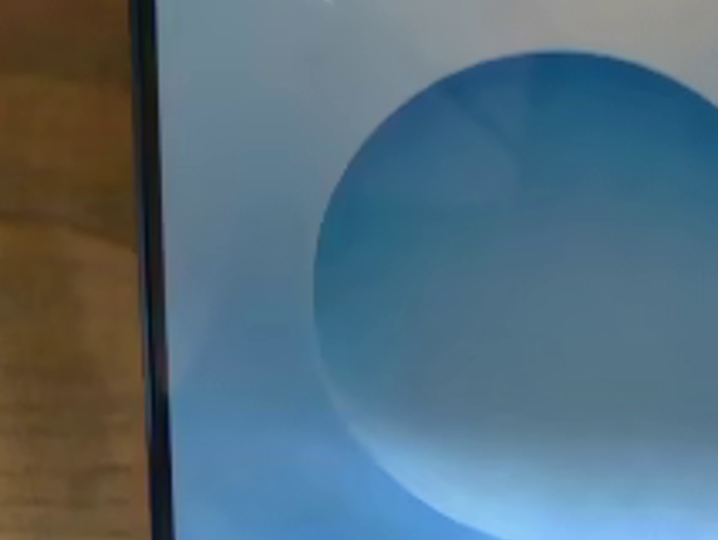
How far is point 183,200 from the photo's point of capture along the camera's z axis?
9.9cm

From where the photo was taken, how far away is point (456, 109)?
93mm

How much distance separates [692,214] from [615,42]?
16 millimetres

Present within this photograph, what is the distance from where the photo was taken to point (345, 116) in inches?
3.72

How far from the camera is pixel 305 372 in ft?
0.333

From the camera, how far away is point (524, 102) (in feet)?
0.299

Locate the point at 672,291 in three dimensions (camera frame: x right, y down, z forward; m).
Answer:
(0.027, 0.002, 0.092)

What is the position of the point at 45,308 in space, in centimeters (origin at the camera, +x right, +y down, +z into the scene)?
(-3.0, 0.4, 11.4)

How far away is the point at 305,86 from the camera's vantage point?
0.310 ft

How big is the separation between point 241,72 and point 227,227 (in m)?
0.014

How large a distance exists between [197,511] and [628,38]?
0.059 metres

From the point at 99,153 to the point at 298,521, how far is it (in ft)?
0.128

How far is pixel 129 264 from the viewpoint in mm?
111

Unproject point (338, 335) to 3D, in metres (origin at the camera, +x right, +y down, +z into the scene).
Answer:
(-0.001, 0.006, 0.100)

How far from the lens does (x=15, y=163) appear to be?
0.111 m

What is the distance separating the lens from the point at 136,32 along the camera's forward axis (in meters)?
0.098

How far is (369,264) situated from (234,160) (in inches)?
0.57

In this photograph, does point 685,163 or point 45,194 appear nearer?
point 685,163

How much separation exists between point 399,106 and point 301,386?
27 mm
